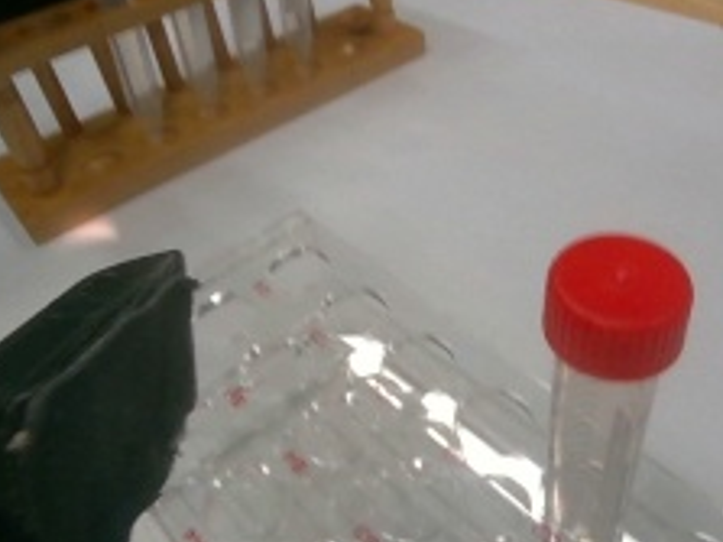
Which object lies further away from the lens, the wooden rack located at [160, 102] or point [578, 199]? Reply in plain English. Ranking the wooden rack located at [160, 102] and point [578, 199] by depth, the farther comes out as the wooden rack located at [160, 102].
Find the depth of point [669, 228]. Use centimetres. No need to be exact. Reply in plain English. Point [669, 228] lies at roughly 28 centimetres from the camera.
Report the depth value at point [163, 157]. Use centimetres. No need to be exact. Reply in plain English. Point [163, 157] lies at roughly 36 centimetres from the camera.
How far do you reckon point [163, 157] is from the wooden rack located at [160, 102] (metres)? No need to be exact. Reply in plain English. From point [163, 157] to the wooden rack located at [160, 102] it is 0.03 metres.
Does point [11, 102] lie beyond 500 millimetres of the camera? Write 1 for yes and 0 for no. 0
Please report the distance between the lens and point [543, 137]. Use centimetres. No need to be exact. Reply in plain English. The camera is separated from point [543, 137] by 34 centimetres.
